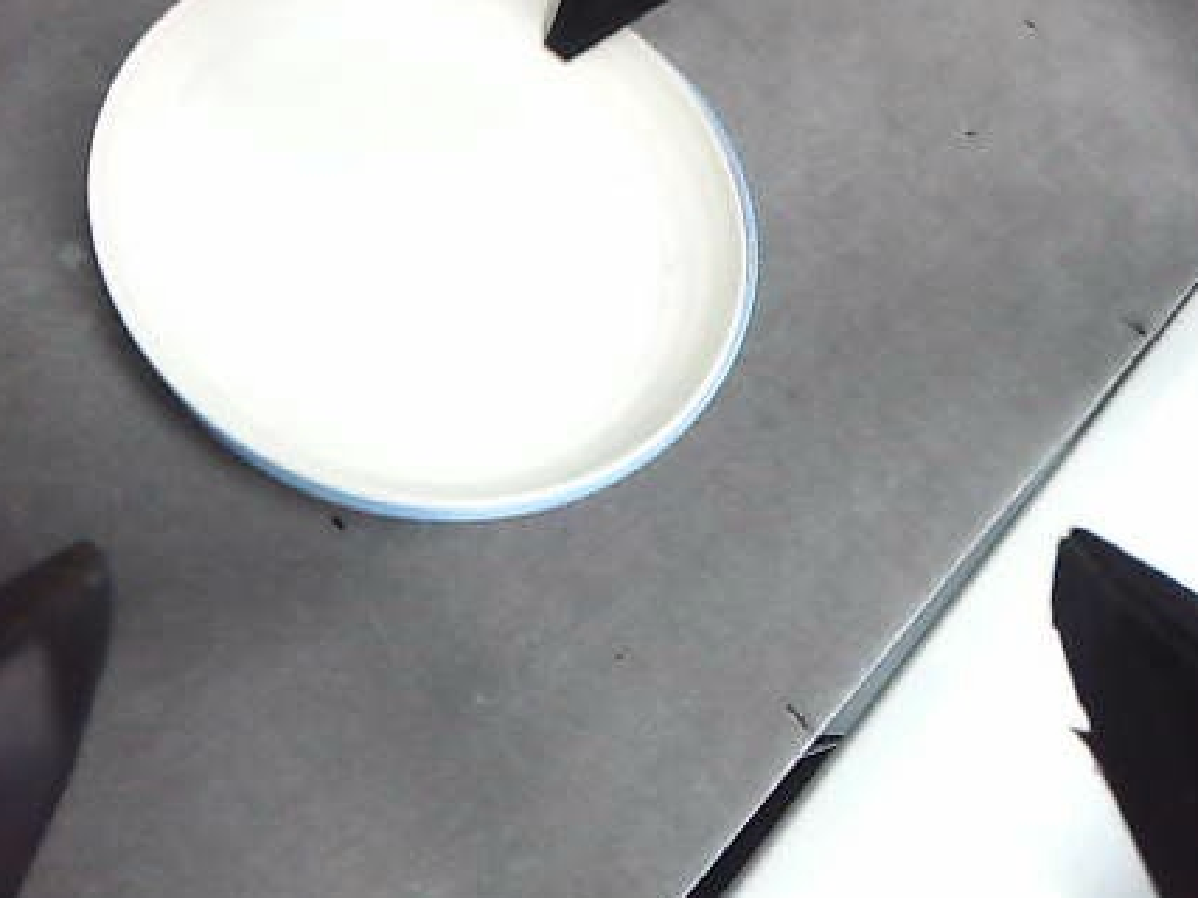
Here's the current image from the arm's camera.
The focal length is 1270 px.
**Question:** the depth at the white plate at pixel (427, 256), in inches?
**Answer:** 17.1 inches

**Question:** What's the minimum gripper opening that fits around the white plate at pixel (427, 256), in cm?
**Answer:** 22.1 centimeters

